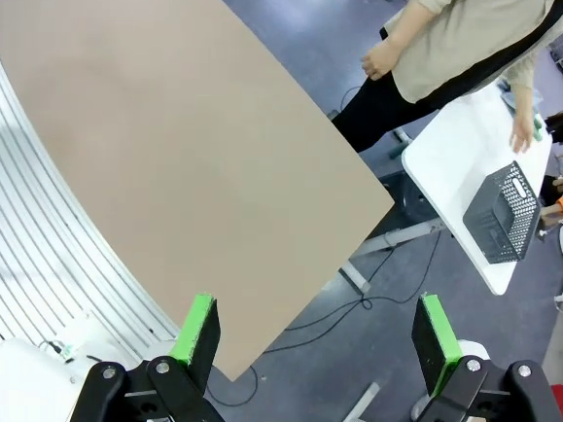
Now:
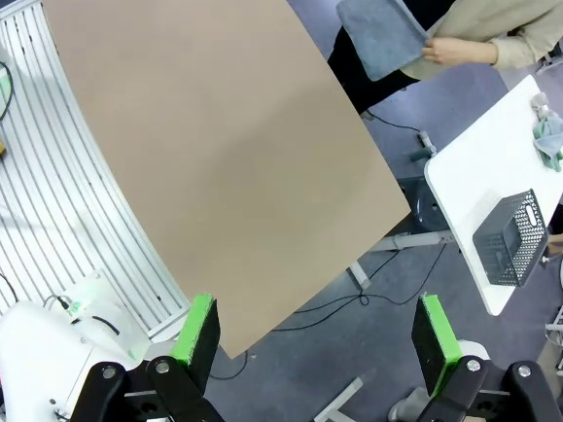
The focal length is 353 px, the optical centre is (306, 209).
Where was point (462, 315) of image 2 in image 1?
[468, 302]
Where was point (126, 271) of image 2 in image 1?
[115, 308]
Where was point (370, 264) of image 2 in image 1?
[367, 267]
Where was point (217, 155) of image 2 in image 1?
[186, 176]
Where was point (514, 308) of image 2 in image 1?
[520, 284]
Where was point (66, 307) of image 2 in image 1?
[59, 351]
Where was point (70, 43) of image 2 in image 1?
[28, 87]
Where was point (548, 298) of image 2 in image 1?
[552, 270]
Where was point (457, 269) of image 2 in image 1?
[455, 258]
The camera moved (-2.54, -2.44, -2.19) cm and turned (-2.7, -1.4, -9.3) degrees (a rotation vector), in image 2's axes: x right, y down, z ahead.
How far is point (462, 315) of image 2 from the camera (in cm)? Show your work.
Match in image 1: (468, 302)
Lens distortion: too large to triangulate
Estimated depth ≈ 225.5 cm
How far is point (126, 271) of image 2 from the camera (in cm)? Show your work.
Match in image 1: (115, 308)
Lens distortion: too large to triangulate
Estimated depth ≈ 71.1 cm
